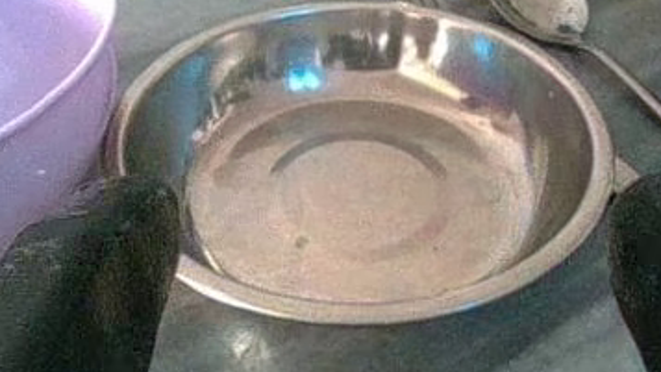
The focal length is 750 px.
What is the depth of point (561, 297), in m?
0.21
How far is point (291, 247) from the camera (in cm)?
21.7
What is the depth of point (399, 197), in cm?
23.4
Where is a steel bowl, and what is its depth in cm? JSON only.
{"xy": [374, 161], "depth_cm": 24.5}
